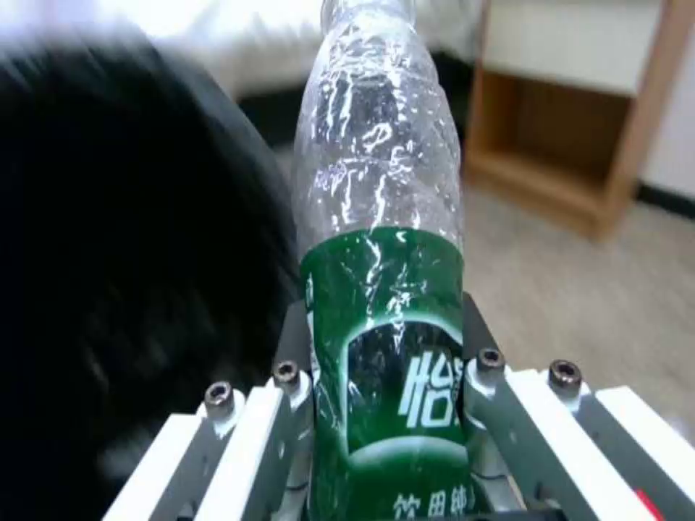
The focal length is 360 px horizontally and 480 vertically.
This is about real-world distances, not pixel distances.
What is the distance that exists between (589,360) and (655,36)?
1.793 ft

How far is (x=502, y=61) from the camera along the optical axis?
93.8 centimetres

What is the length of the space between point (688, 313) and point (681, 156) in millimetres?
475

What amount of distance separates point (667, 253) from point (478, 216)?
0.423 m

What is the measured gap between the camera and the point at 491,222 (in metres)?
0.901

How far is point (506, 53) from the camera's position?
922 millimetres

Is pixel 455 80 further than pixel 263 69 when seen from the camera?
Yes

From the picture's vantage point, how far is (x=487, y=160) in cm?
106.1

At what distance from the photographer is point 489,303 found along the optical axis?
0.685 meters

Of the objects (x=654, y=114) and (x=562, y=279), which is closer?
(x=562, y=279)

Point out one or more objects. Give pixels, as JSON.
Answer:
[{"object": "bottle", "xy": [383, 291]}]

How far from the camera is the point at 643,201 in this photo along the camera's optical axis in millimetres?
1012

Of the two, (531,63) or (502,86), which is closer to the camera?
(531,63)

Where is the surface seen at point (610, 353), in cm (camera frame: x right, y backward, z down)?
(44.8, -60.3, 12.2)

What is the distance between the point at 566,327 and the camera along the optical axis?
0.642m

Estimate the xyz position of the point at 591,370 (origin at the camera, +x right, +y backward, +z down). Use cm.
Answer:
(39.7, -57.5, 13.8)

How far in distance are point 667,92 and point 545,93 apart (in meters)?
0.289

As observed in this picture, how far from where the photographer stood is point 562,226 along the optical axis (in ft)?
2.936
